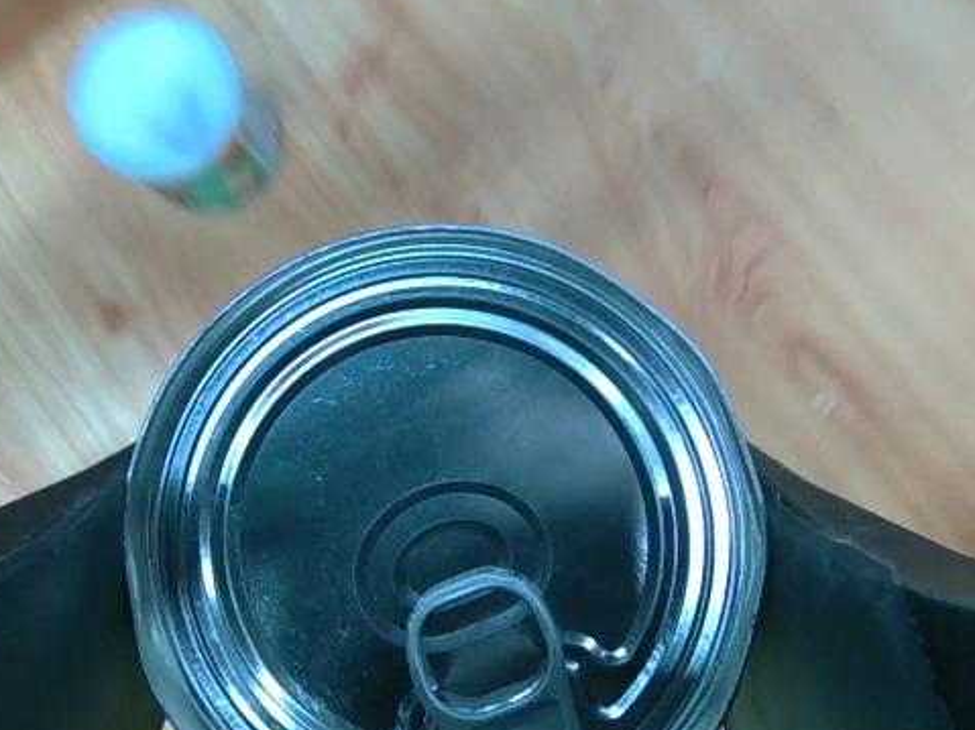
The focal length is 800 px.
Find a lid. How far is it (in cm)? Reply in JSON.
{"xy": [446, 545], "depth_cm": 10.5}
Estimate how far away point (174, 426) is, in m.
0.103
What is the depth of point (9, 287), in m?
0.377
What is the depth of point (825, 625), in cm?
8.0
